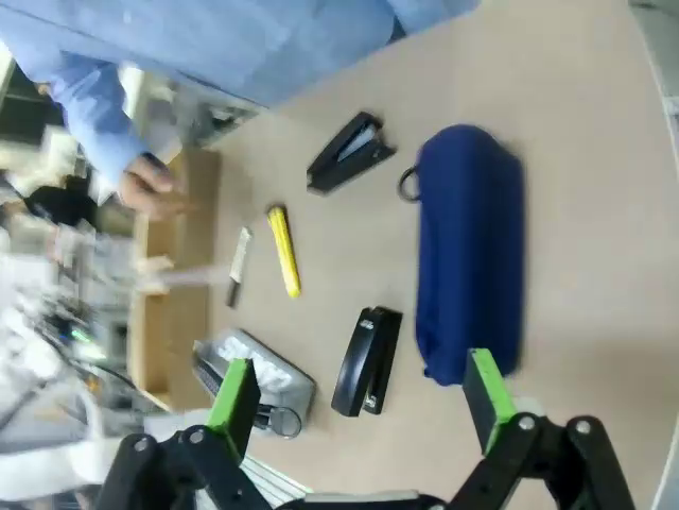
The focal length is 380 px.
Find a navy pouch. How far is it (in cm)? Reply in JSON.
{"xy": [469, 245], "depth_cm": 26.5}
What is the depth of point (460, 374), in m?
0.265
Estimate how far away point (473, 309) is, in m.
0.262
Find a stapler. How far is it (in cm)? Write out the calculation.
Position in the image: (367, 359)
Opposite edges: (353, 417), (381, 307)
Span in pixels = √((381 − 353)² + (417 − 307)²) = 114 px
Actual span ≈ 11.8 cm
Depth = focal length × actual span ÷ span in pixels = 380 × 11.8 ÷ 114 = 39.3 cm
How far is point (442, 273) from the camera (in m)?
0.286
